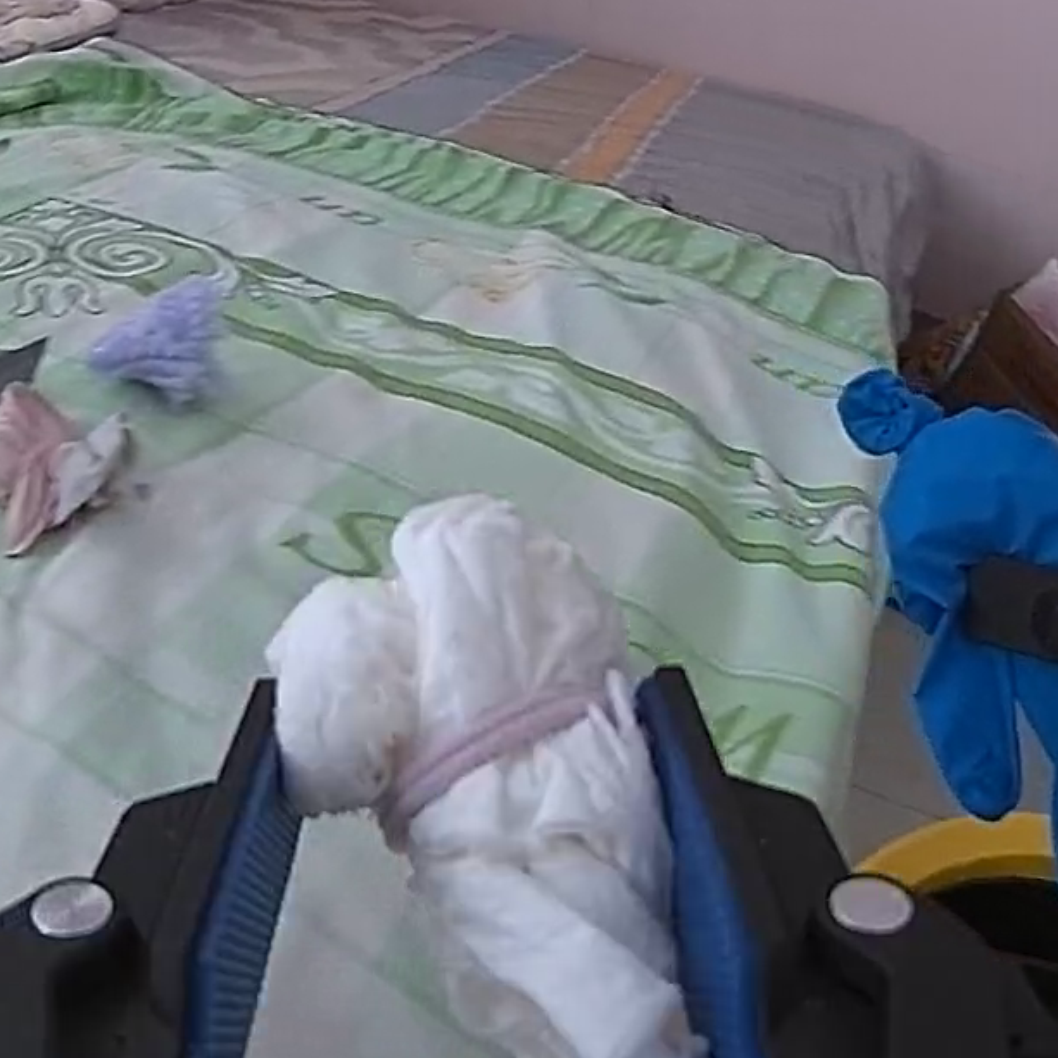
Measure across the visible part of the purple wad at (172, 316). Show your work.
Actual size ~ 6.2 cm
Edge pixels: (142, 387), (191, 275)
Size in the image = sqrt((191 - 142)**2 + (387 - 275)**2) = 122 px
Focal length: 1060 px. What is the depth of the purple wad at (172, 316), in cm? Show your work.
Depth = focal length * actual size / size in the image = 1060 * 6.2 / 122 = 53.9 cm
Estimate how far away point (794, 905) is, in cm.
7.7
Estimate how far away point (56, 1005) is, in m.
0.064
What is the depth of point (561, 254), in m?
0.782
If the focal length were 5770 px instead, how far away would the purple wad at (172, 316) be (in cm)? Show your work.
Depth = focal length * actual size / size in the image = 5770 * 6.2 / 122 = 293.2 cm
